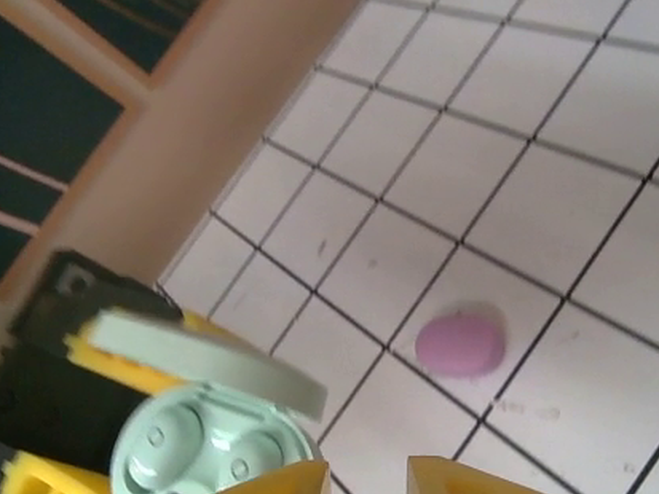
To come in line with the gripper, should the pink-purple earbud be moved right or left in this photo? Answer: Left
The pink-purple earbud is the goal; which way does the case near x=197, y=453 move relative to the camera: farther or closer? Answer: Farther
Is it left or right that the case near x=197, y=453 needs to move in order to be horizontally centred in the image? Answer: Right
